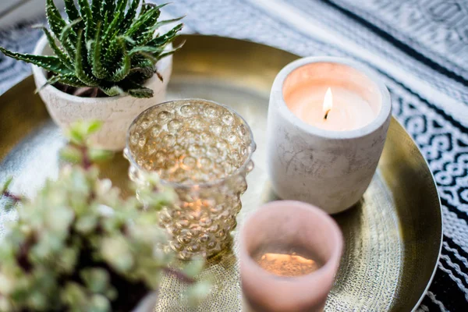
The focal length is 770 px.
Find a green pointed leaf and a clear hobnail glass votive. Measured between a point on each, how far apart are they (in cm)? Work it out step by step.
Green pointed leaf: at (83, 62), depth ≈ 48.9 cm
Clear hobnail glass votive: at (194, 169), depth ≈ 49.4 cm
Gap across the image ≈ 9.8 cm
Depth gap = 49.4 - 48.9 = 0.5 cm
Straight-line distance = sqrt(gap across the image^2 + depth gap^2) = sqrt(9.8^2 + 0.5^2) = 9.8 cm
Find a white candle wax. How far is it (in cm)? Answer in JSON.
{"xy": [337, 114], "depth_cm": 51.2}
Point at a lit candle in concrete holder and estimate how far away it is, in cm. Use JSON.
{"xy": [326, 132], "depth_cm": 46.1}
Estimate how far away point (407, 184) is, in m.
0.536
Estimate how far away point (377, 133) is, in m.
0.465
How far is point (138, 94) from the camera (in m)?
0.492
